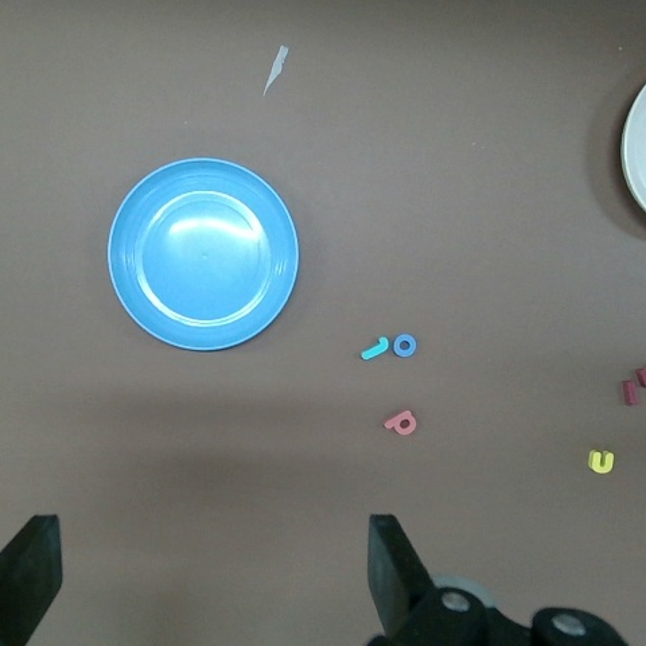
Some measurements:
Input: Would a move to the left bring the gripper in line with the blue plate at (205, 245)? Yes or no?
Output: yes
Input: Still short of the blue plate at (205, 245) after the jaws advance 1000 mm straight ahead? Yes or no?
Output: no
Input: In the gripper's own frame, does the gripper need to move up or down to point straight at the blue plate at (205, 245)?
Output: up
